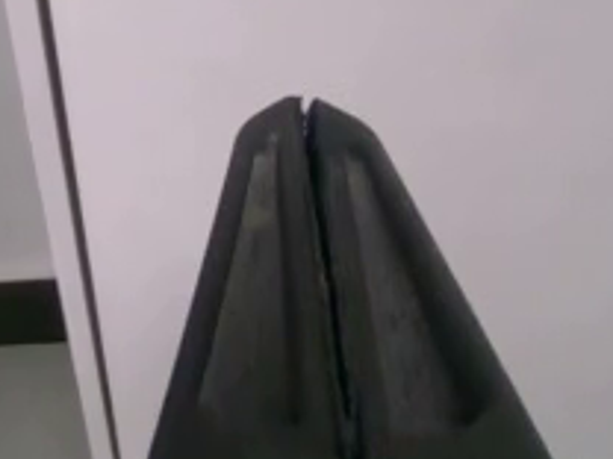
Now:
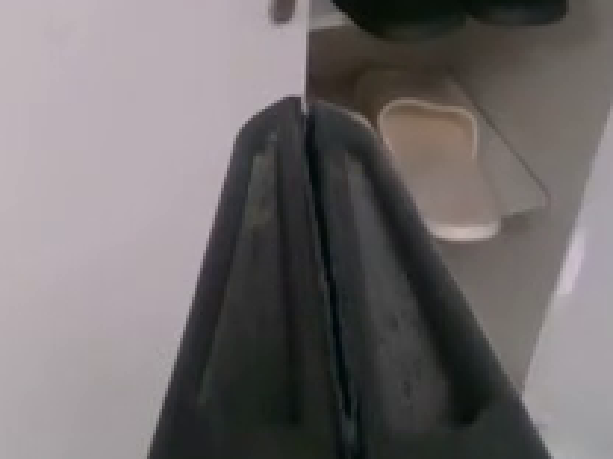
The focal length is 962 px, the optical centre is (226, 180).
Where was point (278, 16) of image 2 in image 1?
out of view
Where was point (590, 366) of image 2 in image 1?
out of view
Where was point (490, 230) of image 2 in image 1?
out of view
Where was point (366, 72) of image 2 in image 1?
out of view
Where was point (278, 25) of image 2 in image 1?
out of view
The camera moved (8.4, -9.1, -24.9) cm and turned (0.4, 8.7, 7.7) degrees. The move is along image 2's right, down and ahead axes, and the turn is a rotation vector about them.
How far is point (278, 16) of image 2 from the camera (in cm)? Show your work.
In image 1: out of view, so can't triangulate
Depth by eye ≈ 46.7 cm
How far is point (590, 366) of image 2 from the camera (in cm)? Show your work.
In image 1: out of view, so can't triangulate
Depth by eye ≈ 74.1 cm
